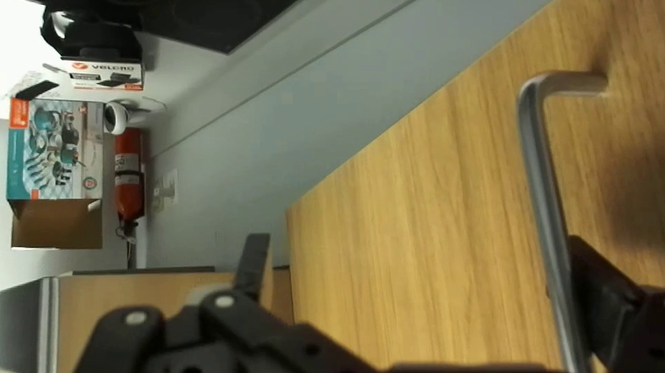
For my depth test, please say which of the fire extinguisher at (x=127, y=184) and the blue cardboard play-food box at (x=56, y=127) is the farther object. The fire extinguisher.
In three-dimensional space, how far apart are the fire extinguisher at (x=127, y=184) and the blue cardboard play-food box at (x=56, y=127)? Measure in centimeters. 31.9cm.
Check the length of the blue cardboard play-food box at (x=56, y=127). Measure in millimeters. 422mm.
